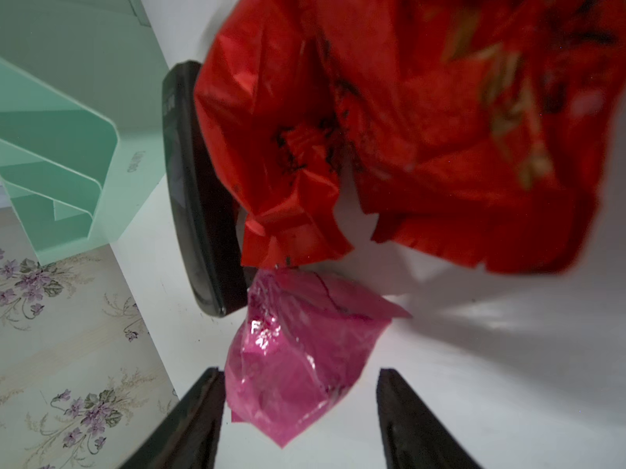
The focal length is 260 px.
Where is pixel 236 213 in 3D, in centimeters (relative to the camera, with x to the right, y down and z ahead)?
(-3.3, -0.8, 10.8)

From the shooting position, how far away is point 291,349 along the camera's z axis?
0.297 ft

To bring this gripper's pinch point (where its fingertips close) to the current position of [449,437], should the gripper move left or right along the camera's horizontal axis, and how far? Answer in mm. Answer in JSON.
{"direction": "right", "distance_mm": 35}

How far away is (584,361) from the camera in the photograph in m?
0.08

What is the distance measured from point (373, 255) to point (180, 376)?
1.251ft

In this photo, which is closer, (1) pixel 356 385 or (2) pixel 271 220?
(2) pixel 271 220

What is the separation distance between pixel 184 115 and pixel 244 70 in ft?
0.15

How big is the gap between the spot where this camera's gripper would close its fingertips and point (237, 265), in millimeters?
48

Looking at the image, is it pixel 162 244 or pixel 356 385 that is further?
pixel 162 244

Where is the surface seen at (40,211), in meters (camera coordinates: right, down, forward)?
(-0.305, -0.024, 0.271)

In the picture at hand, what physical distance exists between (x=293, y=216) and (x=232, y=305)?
0.06 metres

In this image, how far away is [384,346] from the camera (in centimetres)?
12.0

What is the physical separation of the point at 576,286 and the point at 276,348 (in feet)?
0.29

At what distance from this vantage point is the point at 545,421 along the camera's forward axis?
0.09 metres

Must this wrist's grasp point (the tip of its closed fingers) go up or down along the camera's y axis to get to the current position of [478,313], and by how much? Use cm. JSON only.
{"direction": "up", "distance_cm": 2.6}

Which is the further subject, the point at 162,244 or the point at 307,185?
the point at 162,244

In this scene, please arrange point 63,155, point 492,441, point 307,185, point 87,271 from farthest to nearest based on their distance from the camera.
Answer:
point 87,271 > point 63,155 > point 492,441 > point 307,185

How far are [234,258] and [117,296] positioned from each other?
0.50m

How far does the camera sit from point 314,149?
0.07m

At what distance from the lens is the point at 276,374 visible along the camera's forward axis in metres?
0.09

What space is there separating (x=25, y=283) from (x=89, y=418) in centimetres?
23.4

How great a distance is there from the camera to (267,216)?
0.242ft

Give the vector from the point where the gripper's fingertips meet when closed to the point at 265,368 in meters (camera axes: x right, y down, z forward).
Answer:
(-0.011, -0.004, 0.000)

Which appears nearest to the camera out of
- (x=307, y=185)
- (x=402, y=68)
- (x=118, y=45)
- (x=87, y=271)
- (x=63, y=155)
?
(x=402, y=68)

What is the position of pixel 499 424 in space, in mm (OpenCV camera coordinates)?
(66, 64, 100)

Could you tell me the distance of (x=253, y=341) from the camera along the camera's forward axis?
0.10 meters

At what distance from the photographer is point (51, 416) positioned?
0.38 meters
